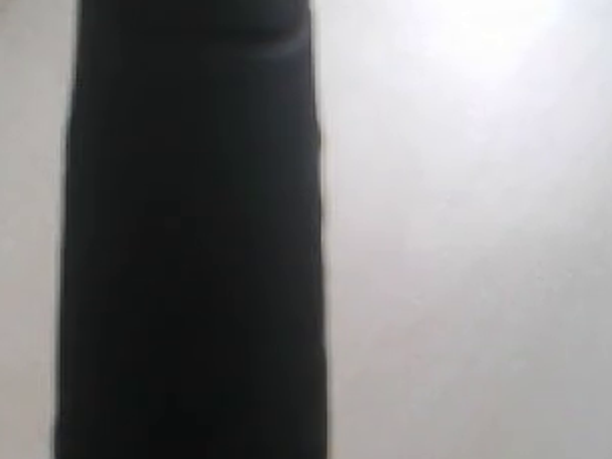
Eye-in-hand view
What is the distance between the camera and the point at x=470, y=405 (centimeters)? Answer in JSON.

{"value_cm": 28.4}

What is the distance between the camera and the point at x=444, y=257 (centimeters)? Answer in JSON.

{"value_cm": 30.8}

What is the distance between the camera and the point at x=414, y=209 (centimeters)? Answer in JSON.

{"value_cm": 31.3}

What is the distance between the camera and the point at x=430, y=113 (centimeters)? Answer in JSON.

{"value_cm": 33.8}

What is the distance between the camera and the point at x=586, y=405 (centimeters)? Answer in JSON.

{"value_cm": 30.1}

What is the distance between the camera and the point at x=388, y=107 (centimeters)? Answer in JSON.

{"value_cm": 33.1}

